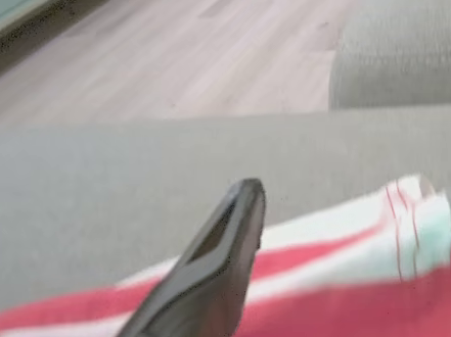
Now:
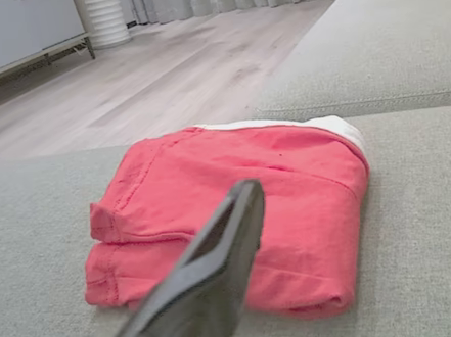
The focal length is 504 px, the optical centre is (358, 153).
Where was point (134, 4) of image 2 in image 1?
out of view
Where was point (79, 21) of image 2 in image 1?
out of view
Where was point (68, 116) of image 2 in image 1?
[181, 4]
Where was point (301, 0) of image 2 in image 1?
out of view
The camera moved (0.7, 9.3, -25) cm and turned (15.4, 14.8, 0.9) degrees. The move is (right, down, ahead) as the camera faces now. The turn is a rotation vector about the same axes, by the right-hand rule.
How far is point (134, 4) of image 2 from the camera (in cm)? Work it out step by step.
Same point in image 1: out of view, so can't triangulate
Estimated depth ≈ 385.6 cm
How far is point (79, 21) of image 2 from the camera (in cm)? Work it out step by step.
Same point in image 1: out of view, so can't triangulate
Estimated depth ≈ 285.5 cm
